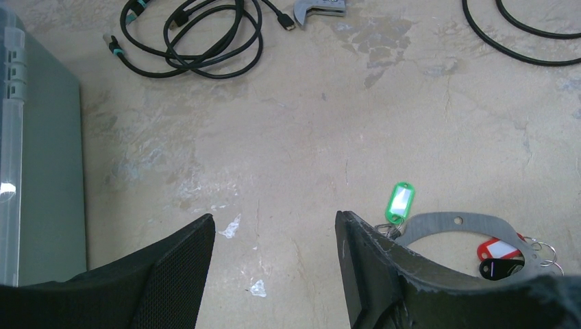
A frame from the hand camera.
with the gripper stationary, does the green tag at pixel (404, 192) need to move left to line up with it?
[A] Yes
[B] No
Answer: A
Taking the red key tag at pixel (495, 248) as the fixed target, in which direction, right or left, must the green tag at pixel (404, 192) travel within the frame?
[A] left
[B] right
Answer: B
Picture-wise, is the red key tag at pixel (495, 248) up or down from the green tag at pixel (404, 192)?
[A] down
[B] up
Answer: A
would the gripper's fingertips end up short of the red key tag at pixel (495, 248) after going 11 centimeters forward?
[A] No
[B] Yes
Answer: A
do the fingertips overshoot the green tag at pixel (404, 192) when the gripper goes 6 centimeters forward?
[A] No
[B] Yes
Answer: A
